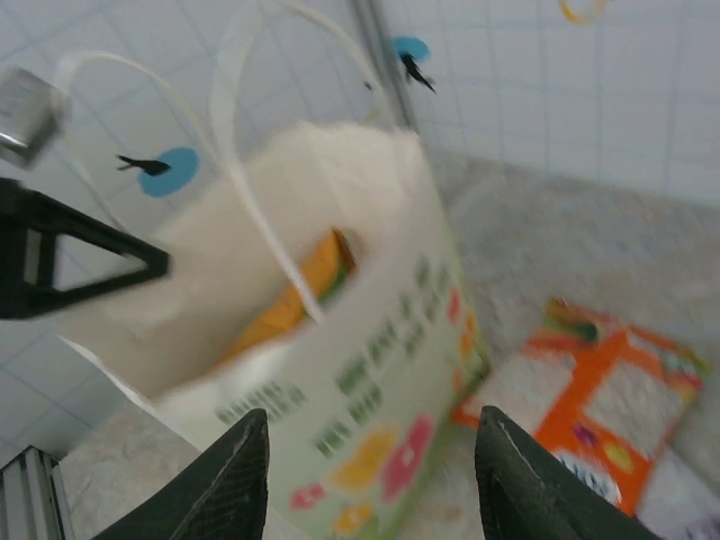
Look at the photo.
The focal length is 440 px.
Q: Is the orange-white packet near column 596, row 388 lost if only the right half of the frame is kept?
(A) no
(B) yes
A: A
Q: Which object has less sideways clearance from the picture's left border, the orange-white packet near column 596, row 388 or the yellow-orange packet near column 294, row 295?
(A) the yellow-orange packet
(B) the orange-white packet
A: A
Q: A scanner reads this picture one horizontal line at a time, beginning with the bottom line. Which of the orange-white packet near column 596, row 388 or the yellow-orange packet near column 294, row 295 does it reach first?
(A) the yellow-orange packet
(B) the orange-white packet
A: B
